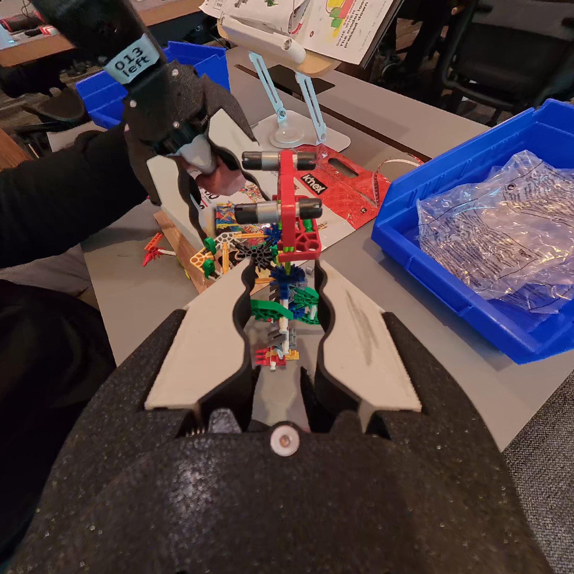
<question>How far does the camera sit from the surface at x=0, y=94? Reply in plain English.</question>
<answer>The distance from the camera to the surface at x=0, y=94 is 310.3 centimeters.</answer>
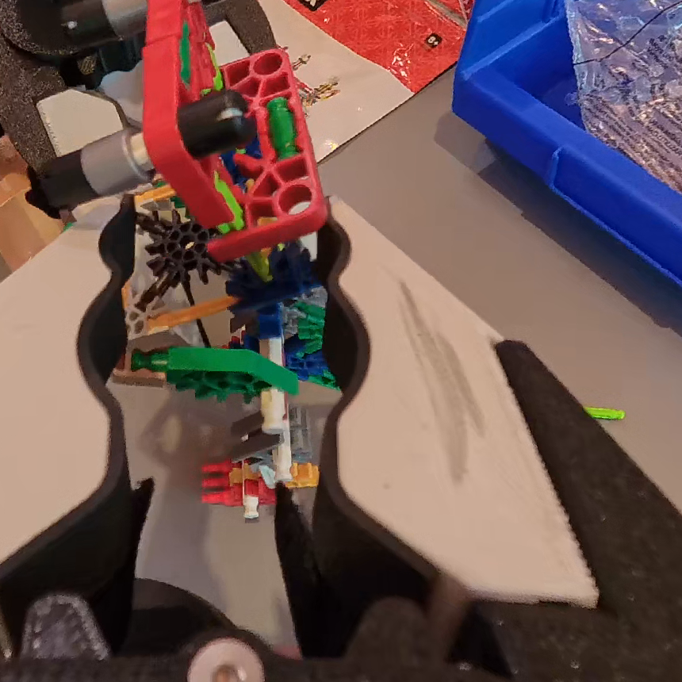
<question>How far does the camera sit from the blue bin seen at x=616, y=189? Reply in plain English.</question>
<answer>The distance from the camera to the blue bin seen at x=616, y=189 is 28.2 centimeters.</answer>
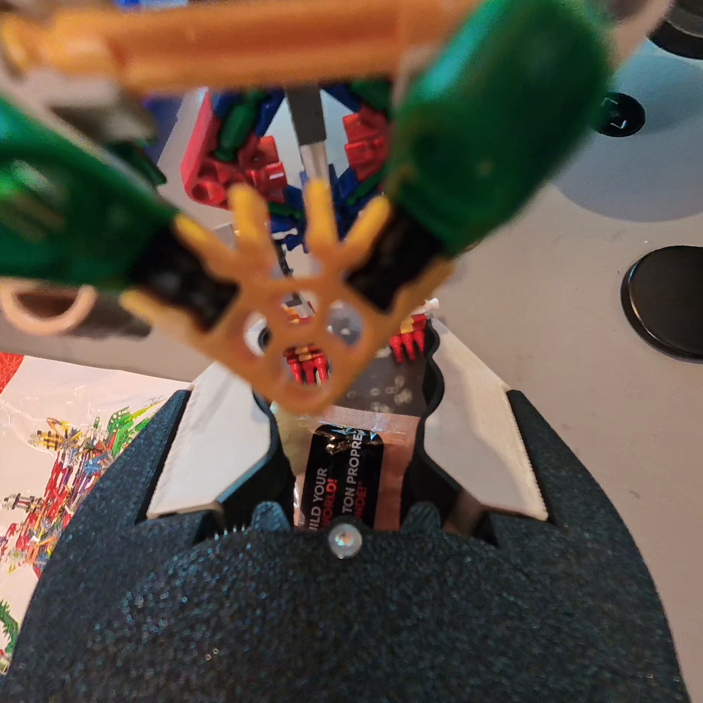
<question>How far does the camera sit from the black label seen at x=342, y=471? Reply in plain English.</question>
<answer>The distance from the camera to the black label seen at x=342, y=471 is 13.2 centimeters.</answer>
